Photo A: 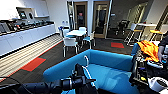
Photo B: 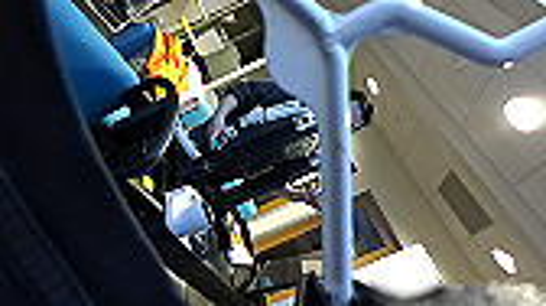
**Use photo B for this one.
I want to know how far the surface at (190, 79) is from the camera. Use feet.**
6.8 ft

